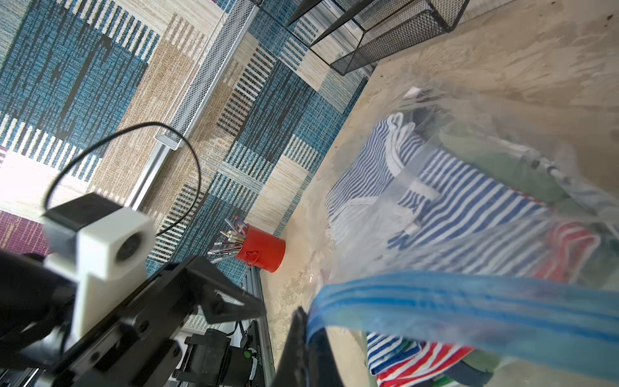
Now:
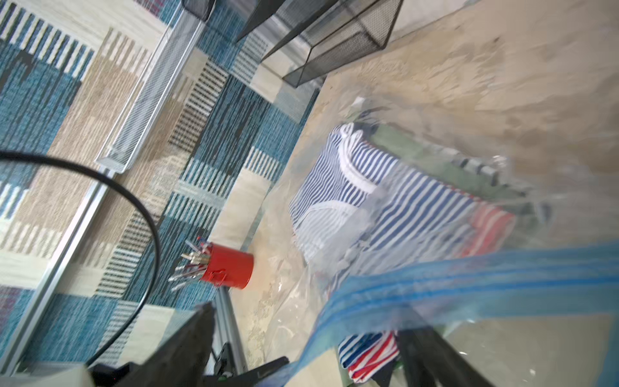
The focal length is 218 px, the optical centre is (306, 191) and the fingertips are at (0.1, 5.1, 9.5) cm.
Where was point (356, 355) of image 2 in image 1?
[387, 364]
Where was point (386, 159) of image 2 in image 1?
[441, 157]
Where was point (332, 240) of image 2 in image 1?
[370, 238]
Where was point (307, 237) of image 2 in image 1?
[343, 231]
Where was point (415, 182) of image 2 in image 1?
[474, 184]
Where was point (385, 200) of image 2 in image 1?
[436, 201]
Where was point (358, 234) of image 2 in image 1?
[398, 235]
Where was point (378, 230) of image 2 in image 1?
[423, 233]
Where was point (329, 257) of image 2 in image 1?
[365, 255]
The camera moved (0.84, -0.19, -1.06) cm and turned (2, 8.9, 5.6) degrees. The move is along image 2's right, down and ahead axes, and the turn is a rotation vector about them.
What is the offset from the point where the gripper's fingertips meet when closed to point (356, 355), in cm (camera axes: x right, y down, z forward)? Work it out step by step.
Match in image 1: (387, 364)
Lens distortion: small, but non-square pixels can throw off triangulation
Depth by eye ≈ 22.9 cm
Right of the camera ≈ 5.3 cm
Down from the camera ≈ 16.1 cm
From the fingertips = (right, down, depth) − fingertips = (5.3, 16.1, 22.9) − (0.1, 5.1, 9.5) = (5.2, 11.0, 13.4) cm
Would the fingertips close on that exact spot? no
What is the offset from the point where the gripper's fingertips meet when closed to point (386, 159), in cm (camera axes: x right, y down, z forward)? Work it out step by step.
Match in image 1: (441, 157)
Lens distortion: small
With the camera's turn undone = (441, 157) rotated by (-2, -8.9, -5.6) degrees = (394, 157)
Parallax in x = 394 − 386 = 8 px, too small to triangulate
Depth by eye ≈ 28.7 cm
Right of the camera ≈ 10.6 cm
Down from the camera ≈ -4.0 cm
From the fingertips = (right, down, depth) − fingertips = (10.6, -4.0, 28.7) − (0.1, 5.1, 9.5) = (10.5, -9.1, 19.2) cm
Would the fingertips close on that exact spot? no
